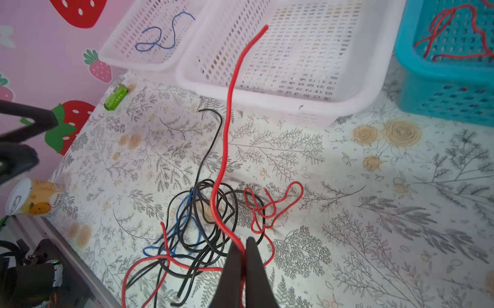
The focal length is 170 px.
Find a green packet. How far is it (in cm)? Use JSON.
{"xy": [115, 97], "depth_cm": 47.6}
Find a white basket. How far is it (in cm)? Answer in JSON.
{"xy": [314, 67], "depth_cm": 30.2}
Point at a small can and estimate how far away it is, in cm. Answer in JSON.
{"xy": [40, 201], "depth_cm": 37.9}
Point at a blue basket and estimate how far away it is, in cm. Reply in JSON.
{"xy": [448, 88], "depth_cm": 16.2}
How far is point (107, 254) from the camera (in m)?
0.316
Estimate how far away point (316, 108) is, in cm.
16.4
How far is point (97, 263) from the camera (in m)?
0.317
